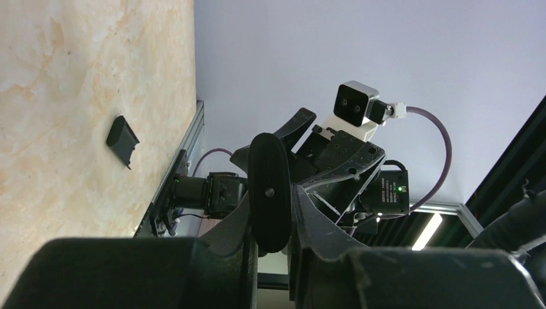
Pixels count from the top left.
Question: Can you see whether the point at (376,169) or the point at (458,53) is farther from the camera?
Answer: point at (458,53)

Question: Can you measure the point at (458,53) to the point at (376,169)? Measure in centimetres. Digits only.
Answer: 60.6

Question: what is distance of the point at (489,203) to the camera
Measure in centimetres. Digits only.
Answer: 229.1

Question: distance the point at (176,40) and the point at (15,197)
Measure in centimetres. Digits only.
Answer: 38.2

